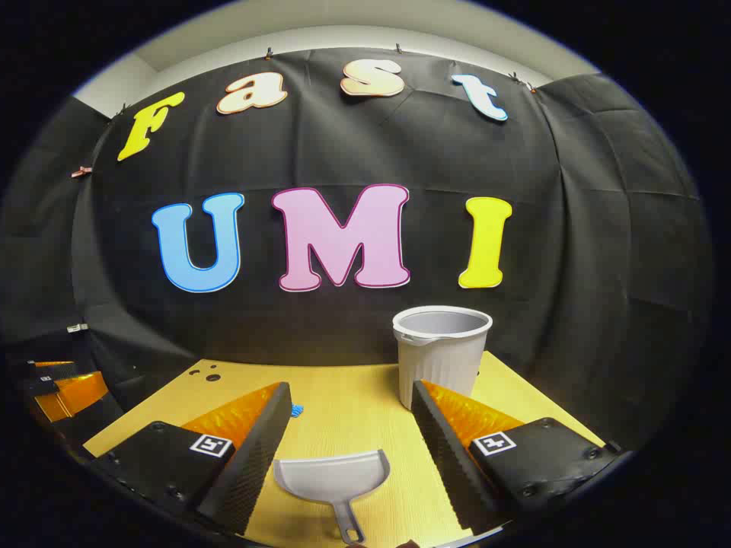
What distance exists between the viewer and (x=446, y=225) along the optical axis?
0.657 m

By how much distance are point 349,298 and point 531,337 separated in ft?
2.409

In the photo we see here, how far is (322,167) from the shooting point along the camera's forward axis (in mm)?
598

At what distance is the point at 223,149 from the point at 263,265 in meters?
0.440

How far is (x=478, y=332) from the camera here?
0.388 m

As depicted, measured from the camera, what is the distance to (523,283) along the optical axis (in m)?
0.714

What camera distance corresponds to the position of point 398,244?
659mm

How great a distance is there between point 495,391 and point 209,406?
729 mm

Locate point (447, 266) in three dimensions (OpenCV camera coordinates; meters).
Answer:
(0.241, -0.025, 0.686)

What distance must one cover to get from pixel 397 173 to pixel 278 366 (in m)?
0.784

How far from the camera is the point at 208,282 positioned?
0.633m

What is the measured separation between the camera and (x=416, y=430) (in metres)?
0.404

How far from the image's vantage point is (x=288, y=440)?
14.80 inches

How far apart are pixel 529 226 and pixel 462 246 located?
28.3 centimetres

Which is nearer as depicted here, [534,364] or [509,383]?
[509,383]

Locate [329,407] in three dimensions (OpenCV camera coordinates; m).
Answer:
(-0.083, 0.373, 0.512)

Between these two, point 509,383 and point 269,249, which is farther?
point 269,249

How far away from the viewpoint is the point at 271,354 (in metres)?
0.722

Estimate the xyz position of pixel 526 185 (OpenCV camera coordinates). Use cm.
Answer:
(55.2, -34.1, 64.2)

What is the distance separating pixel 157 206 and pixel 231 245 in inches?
13.58

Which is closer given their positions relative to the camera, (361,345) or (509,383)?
(509,383)
